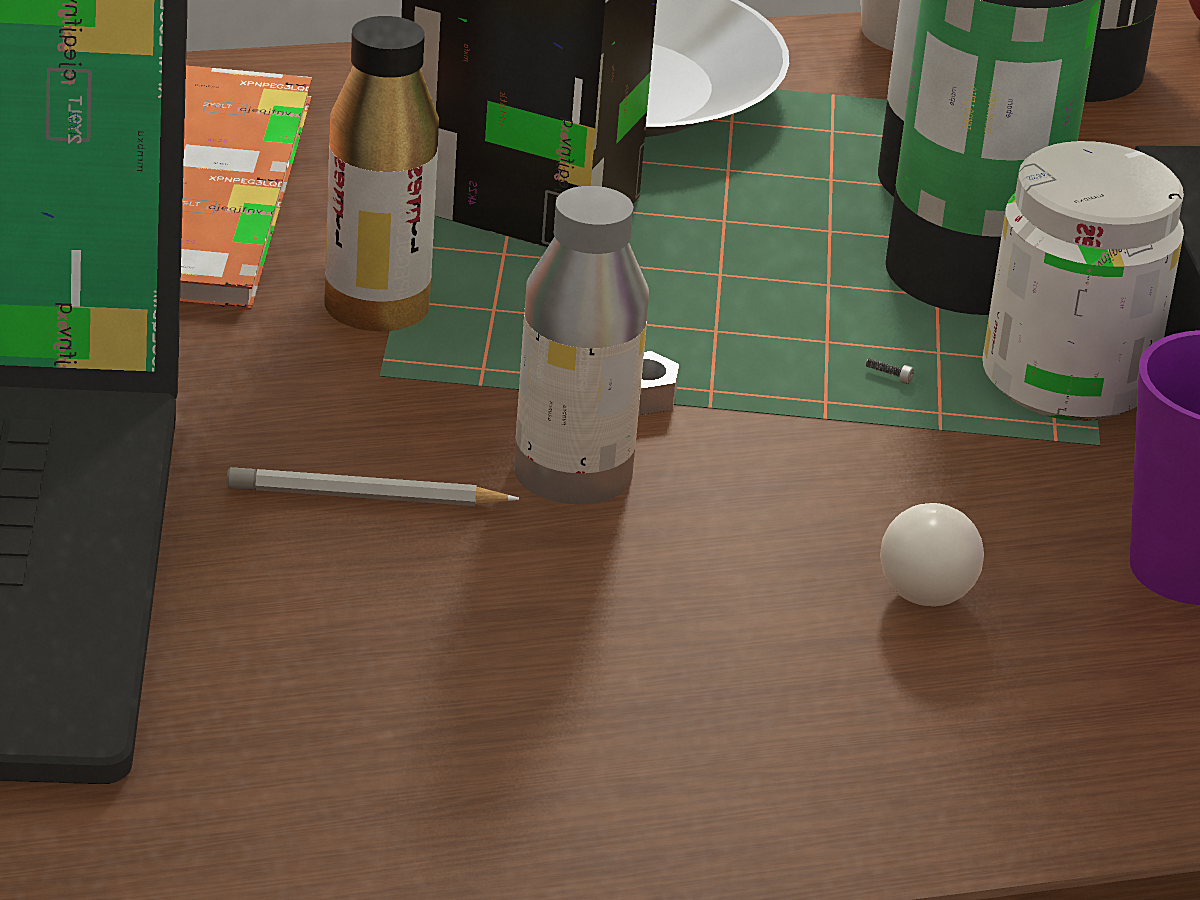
The distance between the lens and point (218, 160) is one hundred fifty-seven centimetres.
Point (881, 590) lies at roughly one hundred thirty-five centimetres from the camera.
The estimated depth of point (580, 247) from the camera is one hundred thirty-three centimetres.
Out of the ball at (932, 554) and point (1095, 93), the one further from the camera is point (1095, 93).
